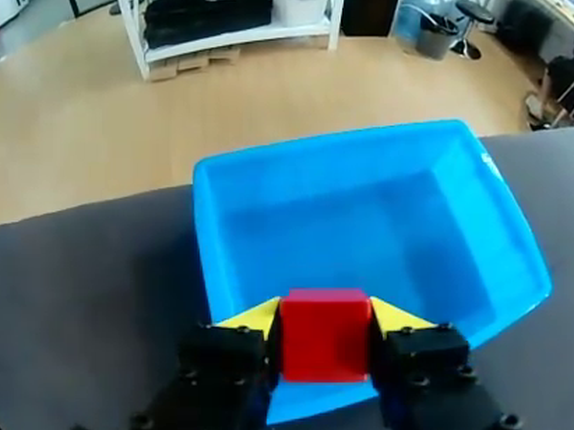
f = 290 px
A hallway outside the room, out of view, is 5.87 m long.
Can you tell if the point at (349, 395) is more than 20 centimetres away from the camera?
no

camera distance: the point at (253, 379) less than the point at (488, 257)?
yes

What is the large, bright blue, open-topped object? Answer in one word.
Bin

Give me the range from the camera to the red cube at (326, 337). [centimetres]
9.9 centimetres

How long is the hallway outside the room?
5.87 m

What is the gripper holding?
A red cube

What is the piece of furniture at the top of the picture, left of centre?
A white shelf or rack

